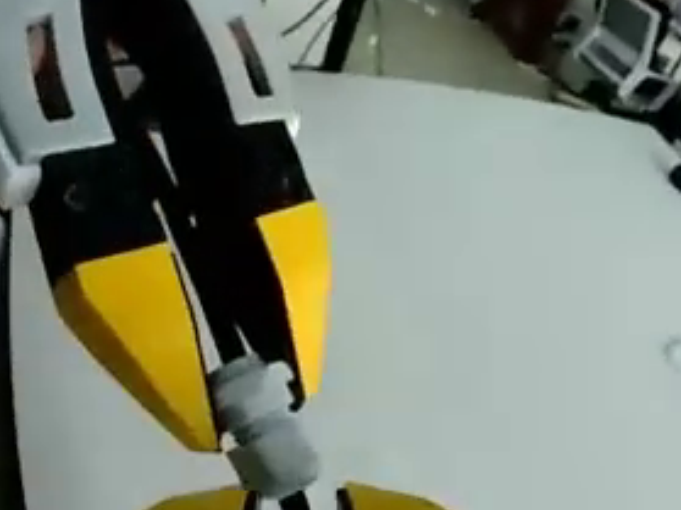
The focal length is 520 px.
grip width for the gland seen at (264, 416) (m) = 0.017
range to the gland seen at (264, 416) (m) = 0.110
